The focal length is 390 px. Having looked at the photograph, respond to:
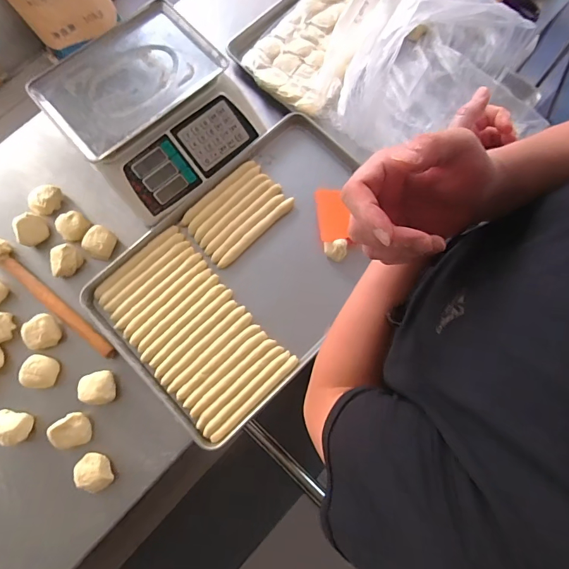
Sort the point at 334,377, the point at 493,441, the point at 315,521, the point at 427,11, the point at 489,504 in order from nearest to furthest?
the point at 489,504
the point at 493,441
the point at 334,377
the point at 427,11
the point at 315,521

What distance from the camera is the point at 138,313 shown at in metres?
0.764

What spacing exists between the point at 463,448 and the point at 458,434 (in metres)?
0.010

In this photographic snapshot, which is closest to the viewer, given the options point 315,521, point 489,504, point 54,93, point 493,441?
point 489,504

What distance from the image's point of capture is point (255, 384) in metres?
0.726

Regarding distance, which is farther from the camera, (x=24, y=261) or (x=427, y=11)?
(x=24, y=261)

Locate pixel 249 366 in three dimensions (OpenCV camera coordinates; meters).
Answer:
(-0.065, 0.152, 0.724)

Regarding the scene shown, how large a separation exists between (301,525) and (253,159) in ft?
4.308

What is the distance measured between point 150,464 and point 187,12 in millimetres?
1142

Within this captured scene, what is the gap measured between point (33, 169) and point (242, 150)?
47.3 centimetres

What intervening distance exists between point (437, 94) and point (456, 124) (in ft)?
1.935

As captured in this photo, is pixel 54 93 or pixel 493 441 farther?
pixel 54 93

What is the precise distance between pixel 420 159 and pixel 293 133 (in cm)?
65.7

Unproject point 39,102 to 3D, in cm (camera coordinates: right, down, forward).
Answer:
(-48.5, -36.1, 77.4)

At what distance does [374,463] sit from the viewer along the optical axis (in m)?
0.286

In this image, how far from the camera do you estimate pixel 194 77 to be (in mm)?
785

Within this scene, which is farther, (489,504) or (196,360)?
(196,360)

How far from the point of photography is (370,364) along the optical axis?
1.321ft

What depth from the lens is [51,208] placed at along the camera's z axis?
82.6 centimetres

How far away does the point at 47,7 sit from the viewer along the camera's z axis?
5.580ft

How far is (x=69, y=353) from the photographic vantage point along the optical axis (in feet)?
2.512

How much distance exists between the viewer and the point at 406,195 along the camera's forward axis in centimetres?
30.9

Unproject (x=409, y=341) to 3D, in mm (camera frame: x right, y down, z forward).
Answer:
(117, 53, 365)
